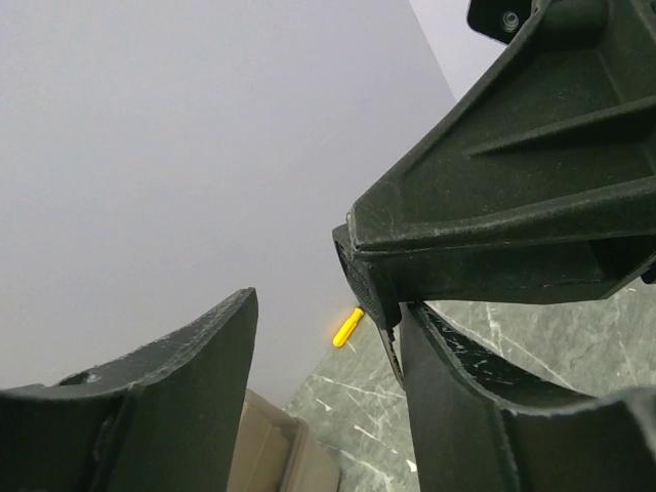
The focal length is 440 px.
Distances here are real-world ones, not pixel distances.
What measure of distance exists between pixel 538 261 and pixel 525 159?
0.120 feet

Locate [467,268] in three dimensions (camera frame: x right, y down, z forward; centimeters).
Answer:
(4.1, 0.6, 12.6)

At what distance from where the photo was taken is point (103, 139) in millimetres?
588

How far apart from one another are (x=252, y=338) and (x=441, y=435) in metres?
0.073

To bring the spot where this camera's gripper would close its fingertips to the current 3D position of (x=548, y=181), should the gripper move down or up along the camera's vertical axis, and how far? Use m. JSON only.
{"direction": "up", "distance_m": 0.034}

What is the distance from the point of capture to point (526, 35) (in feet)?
0.369

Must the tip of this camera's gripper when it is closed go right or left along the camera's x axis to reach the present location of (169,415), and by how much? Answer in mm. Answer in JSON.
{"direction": "left", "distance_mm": 27}

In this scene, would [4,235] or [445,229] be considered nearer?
[445,229]

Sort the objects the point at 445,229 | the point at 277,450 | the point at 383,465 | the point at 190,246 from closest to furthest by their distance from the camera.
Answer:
the point at 445,229, the point at 277,450, the point at 383,465, the point at 190,246

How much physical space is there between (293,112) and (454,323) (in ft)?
1.418

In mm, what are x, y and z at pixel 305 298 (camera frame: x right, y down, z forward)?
(-38, 94, 788)

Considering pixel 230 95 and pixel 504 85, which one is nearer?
pixel 504 85

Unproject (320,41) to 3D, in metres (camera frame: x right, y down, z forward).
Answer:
(-0.012, -0.345, 0.749)

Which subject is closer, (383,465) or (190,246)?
(383,465)

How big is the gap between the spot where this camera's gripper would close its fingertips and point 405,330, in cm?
3.1

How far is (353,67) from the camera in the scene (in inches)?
31.13

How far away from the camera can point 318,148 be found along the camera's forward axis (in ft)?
2.523

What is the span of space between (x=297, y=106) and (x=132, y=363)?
701mm

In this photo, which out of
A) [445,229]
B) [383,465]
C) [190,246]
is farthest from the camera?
[190,246]

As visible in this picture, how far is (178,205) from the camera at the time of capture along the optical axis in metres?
0.649

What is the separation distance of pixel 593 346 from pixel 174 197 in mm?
596

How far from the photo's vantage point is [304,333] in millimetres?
793

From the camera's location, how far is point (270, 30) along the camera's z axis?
27.48 inches

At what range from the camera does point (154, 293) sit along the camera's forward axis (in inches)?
25.29

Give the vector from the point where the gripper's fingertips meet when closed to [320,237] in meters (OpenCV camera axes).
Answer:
(-0.013, -0.034, 0.641)

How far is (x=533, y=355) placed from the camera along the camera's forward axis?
1.891 ft

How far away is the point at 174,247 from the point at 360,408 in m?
0.370
